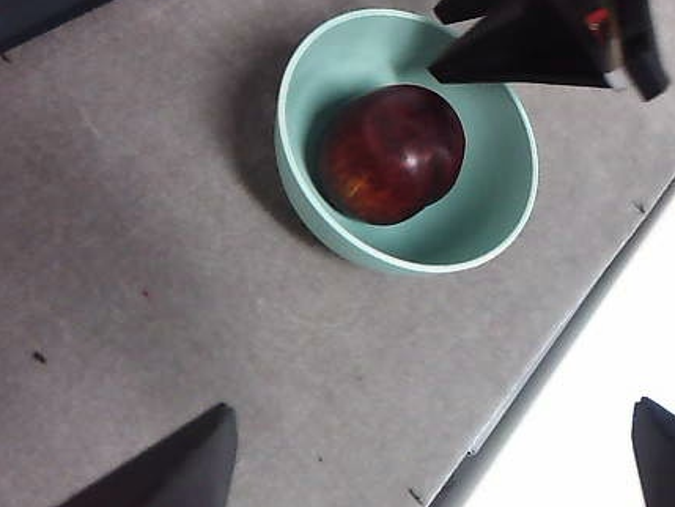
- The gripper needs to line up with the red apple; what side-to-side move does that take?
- Close to 0.8 inches left.
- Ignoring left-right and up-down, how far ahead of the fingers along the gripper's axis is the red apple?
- The red apple: 7.1 inches.
